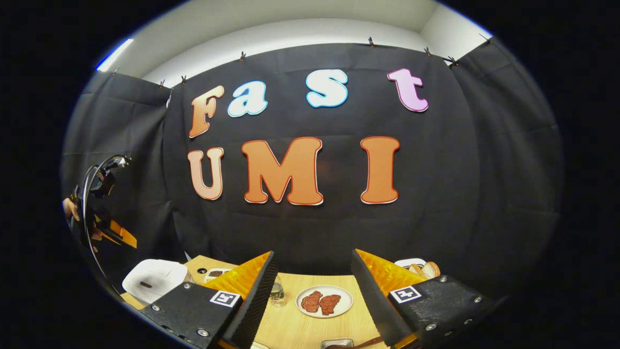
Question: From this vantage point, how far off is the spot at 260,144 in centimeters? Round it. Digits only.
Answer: 73

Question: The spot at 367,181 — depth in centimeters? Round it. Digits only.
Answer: 67

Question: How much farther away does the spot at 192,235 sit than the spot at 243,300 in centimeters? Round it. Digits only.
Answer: 86

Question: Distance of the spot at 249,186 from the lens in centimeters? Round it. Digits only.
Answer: 76

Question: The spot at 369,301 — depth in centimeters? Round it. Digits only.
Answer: 8

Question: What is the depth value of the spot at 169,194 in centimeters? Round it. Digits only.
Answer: 91

